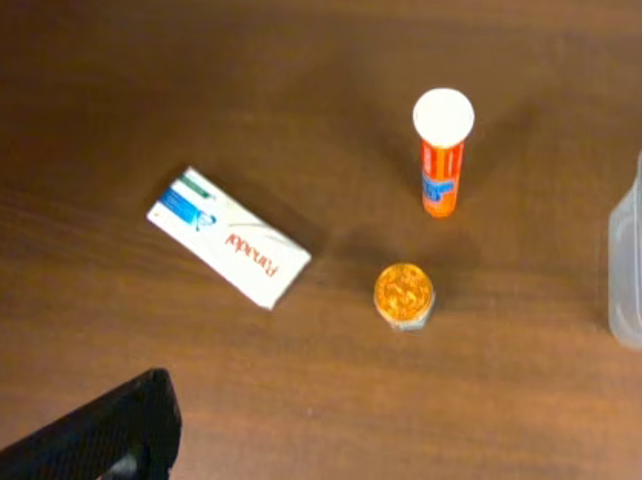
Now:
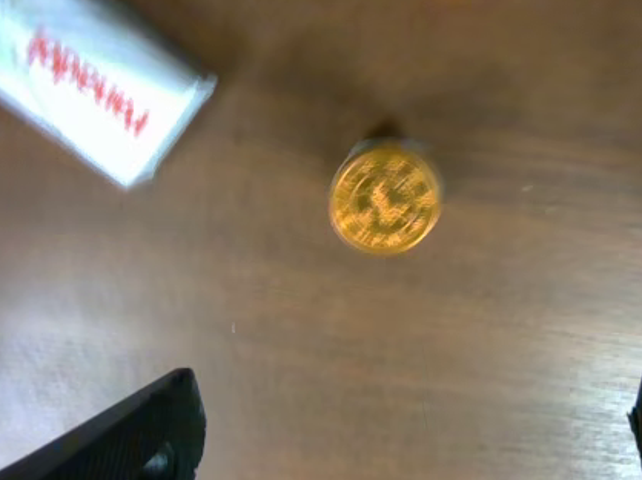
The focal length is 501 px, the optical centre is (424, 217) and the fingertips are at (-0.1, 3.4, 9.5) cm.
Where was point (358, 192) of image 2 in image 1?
[388, 286]
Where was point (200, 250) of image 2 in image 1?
[293, 354]
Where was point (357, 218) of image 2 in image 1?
[388, 300]
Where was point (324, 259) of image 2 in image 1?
[369, 357]
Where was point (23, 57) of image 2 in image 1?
[223, 242]
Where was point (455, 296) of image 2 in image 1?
[456, 379]
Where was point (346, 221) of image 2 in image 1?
[382, 303]
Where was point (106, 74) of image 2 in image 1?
[260, 249]
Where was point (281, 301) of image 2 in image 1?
[341, 389]
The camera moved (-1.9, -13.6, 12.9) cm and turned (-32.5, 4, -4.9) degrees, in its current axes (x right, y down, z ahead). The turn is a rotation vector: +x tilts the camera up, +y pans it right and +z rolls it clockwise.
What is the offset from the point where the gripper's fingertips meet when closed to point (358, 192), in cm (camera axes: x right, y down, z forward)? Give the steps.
Match in image 1: (388, 286)
Lens distortion: small
Corrected for the turn = (388, 286) rotated by (32.5, -4, 4.9) degrees = (354, -19)
Shift in y = -19 − 192 = -211 px
Pixels from centre = -19 − 217 = -236 px
Depth = (focal length × move down − pixels from centre × move ahead) ÷ shift = (501 × (-13.6) − (-236) × 12.9) ÷ (-211) = (-6813.6 − (-3044.4)) ÷ (-211) = -3769.2 ÷ (-211) = 17.9 cm
Right of the camera = (x − centre x) × depth ÷ focal length = (358 − 424) × 17.9 ÷ 501 = -2.4 cm
Down from the camera = (y − centre y) × depth ÷ focal length = (192 − 217) × 17.9 ÷ 501 = -0.9 cm
Offset = (right, down, depth) − fingertips = (-2.4, -0.9, 17.9) − (-0.1, 3.4, 9.5) = (-2.3, -4.3, 8.4) cm
If I closed now, would that point be between the fingertips? no
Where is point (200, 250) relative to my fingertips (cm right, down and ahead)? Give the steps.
Match in image 1: (293, 354)
Lens distortion: small
Corrected for the turn = (293, 354) rotated by (32.5, -4, 4.9) degrees = (253, 48)
Shift in y = 48 − 250 = -202 px
Pixels from centre = 48 − 217 = -169 px
Depth = (focal length × move down − pixels from centre × move ahead) ÷ shift = (501 × (-13.6) − (-169) × 12.9) ÷ (-202) = (-6813.6 − (-2180.1)) ÷ (-202) = -4633.5 ÷ (-202) = 22.9 cm
Right of the camera = (x − centre x) × depth ÷ focal length = (200 − 424) × 22.9 ÷ 501 = -10.2 cm
Down from the camera = (y − centre y) × depth ÷ focal length = (250 − 217) × 22.9 ÷ 501 = 1.5 cm
Offset = (right, down, depth) − fingertips = (-10.2, 1.5, 22.9) − (-0.1, 3.4, 9.5) = (-10.1, -1.9, 13.4) cm
If I closed now, would that point be between the fingertips? no
